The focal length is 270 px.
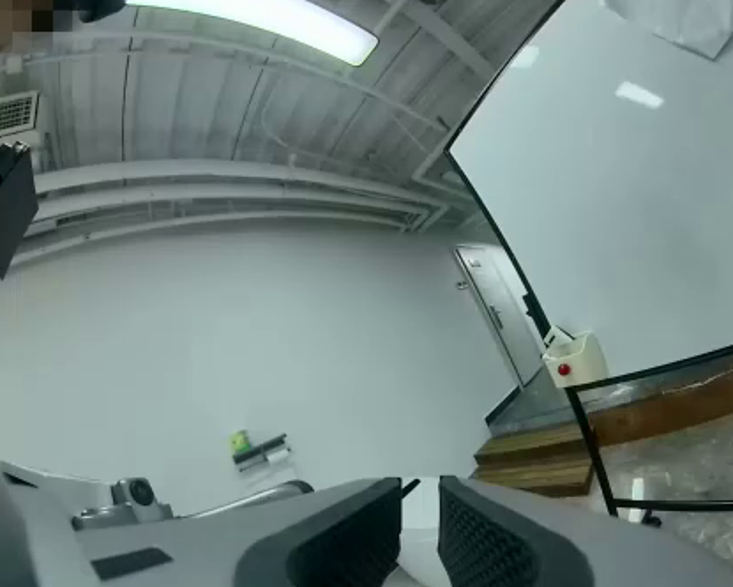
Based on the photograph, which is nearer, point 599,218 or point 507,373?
point 599,218

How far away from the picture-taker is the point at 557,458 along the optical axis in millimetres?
1292

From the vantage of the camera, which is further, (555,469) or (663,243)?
(555,469)

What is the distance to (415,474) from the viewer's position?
1.594m

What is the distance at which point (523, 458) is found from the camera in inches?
60.07

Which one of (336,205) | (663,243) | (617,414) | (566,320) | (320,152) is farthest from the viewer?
(336,205)

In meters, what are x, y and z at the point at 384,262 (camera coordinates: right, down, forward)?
(0.164, -0.298, 2.580)

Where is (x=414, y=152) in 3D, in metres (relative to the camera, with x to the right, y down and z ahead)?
(0.408, -1.351, 2.450)

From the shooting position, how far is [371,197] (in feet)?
7.888

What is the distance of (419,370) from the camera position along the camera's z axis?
2.116 meters

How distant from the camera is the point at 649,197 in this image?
369 mm

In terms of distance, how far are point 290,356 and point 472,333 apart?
6.401 ft

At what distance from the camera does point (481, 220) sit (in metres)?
3.707

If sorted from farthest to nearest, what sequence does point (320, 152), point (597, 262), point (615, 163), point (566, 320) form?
point (320, 152) > point (566, 320) > point (597, 262) > point (615, 163)

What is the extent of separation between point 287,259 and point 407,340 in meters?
1.161

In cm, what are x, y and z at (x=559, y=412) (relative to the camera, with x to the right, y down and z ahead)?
(150.9, 91.2, 161.1)

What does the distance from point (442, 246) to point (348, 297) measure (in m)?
1.688

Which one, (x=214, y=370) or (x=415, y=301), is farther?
(x=415, y=301)

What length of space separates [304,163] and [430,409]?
223.2cm

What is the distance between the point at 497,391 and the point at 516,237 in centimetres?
231.7

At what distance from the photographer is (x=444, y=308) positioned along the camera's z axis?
2.697 meters

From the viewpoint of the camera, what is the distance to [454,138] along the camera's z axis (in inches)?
33.12

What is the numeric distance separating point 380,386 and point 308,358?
56.3cm
